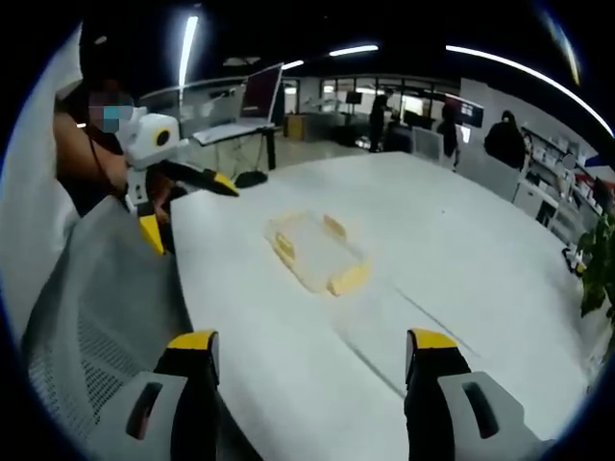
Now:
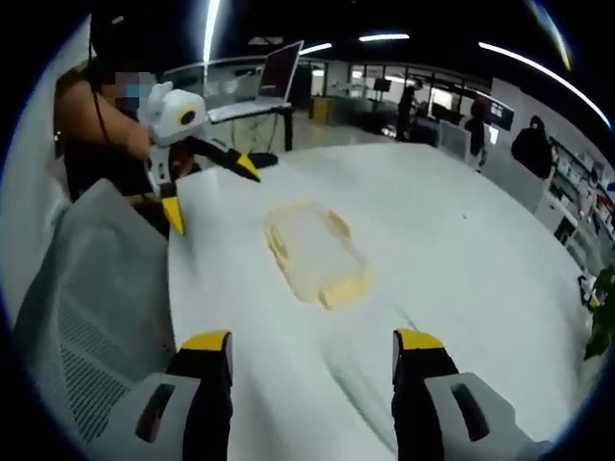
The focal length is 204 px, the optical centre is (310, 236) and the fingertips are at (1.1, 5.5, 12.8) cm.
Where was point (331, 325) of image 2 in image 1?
[340, 309]
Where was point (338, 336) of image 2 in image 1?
[349, 318]
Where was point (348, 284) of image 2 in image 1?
[352, 275]
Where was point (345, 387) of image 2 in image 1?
[366, 359]
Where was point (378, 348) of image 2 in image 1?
[387, 324]
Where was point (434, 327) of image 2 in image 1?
[435, 305]
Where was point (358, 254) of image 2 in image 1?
[356, 250]
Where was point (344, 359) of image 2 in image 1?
[359, 336]
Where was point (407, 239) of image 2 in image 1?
[396, 234]
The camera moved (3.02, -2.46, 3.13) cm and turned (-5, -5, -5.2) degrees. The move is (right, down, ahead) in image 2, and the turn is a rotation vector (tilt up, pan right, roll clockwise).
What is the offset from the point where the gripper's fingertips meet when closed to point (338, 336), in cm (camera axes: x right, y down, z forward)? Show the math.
Match in image 1: (349, 318)
Lens distortion: too large to triangulate
Estimated depth ≈ 19.7 cm
Right of the camera ≈ 3.0 cm
Down from the camera ≈ 10.7 cm
Offset = (right, down, depth) − fingertips = (3.0, 10.7, 19.7) − (1.1, 5.5, 12.8) = (1.9, 5.2, 6.9) cm
Would closing now pinch that exact spot? no
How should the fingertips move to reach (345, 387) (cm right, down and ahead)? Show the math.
Match in image 1: (366, 359)
Lens distortion: too large to triangulate
Estimated depth ≈ 15.4 cm
Right of the camera ≈ 3.4 cm
Down from the camera ≈ 14.6 cm
Offset = (right, down, depth) − fingertips = (3.4, 14.6, 15.4) − (1.1, 5.5, 12.8) = (2.3, 9.1, 2.6) cm
Would closing now pinch that exact spot? no
